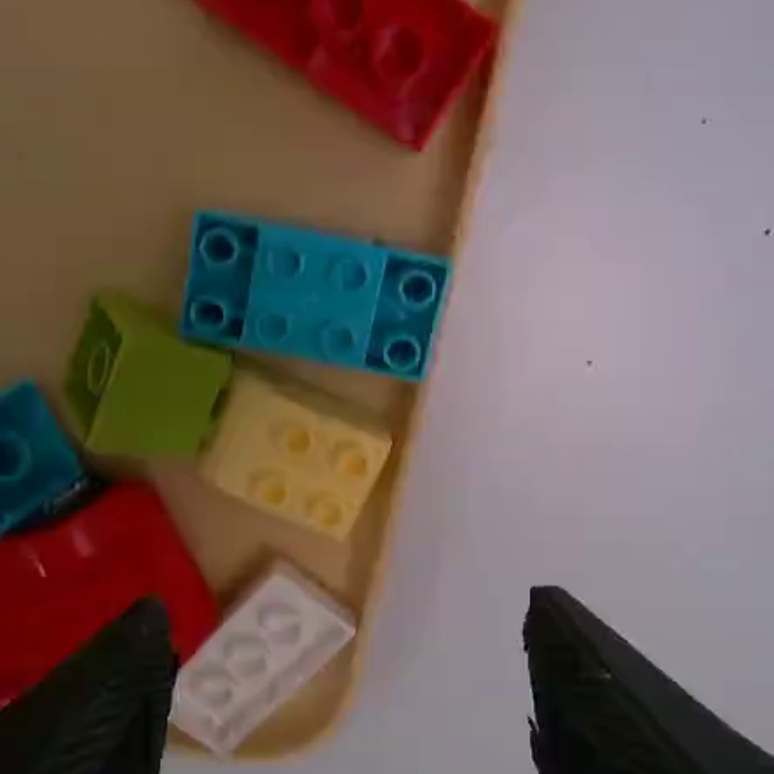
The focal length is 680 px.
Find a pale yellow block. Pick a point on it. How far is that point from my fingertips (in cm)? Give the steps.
Where the fingertips would meet: pixel (353, 628), depth ≈ 9.5 cm
Pale yellow block: pixel (297, 455), depth ≈ 18.2 cm
Forward = object depth - fingertip depth = 18.2 - 9.5 = 8.7 cm
Right of the fingertips ≈ -1.4 cm
Down from the fingertips ≈ -1.5 cm
Distance = √(forward² + right² + down²) = √(8.7² + (-1.4)² + (-1.5)²) = 8.9 cm
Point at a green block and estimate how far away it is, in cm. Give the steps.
Pixel: (147, 384)
Edges: (120, 459), (169, 315)
Span in pixels = √((169 - 120)² + (459 - 315)²) = 152 px
Actual span ≈ 4.0 cm
Depth = focal length · actual span / span in pixels = 680 · 4.0 / 152 = 17.9 cm
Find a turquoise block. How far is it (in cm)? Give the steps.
Pixel: (311, 297)
Edges: (186, 273), (437, 319)
Span in pixels = √((437 - 186)² + (319 - 273)²) = 255 px
Actual span ≈ 6.4 cm
Depth = focal length · actual span / span in pixels = 680 · 6.4 / 255 = 17.1 cm
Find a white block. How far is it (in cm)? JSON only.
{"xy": [260, 656], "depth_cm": 20.7}
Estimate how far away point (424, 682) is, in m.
0.228
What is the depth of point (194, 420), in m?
0.179
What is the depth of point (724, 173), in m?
0.182
